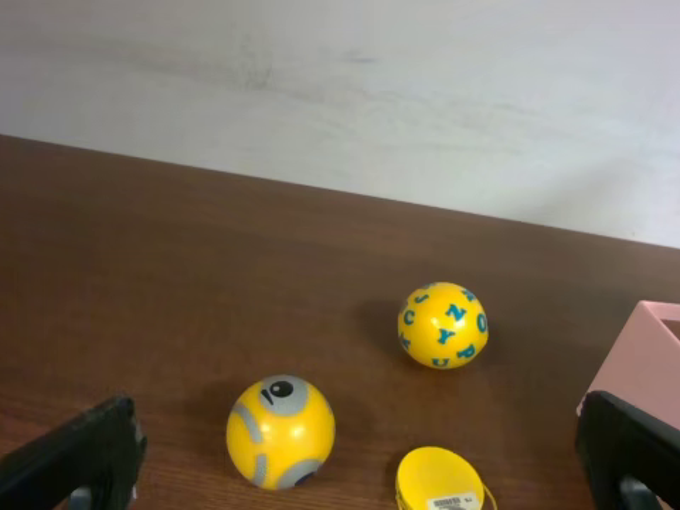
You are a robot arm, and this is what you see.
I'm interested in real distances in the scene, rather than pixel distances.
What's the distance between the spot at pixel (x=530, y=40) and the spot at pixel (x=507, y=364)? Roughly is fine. Somewhere around 37 centimeters.
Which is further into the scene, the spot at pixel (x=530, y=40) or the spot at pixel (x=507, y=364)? That's the spot at pixel (x=530, y=40).
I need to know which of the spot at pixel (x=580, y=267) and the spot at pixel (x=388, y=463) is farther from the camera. The spot at pixel (x=580, y=267) is further away.
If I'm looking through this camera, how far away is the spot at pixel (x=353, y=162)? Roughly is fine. The depth is 60 centimeters.
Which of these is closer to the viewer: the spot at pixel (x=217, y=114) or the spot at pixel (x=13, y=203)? That's the spot at pixel (x=13, y=203).
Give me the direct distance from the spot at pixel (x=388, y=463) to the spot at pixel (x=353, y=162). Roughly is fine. 41 centimeters
